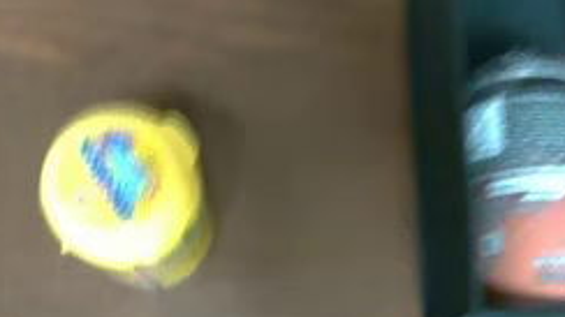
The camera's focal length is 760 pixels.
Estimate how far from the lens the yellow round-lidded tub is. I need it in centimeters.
Approximately 26.6 cm.
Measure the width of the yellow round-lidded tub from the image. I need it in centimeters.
Approximately 5.7 cm.
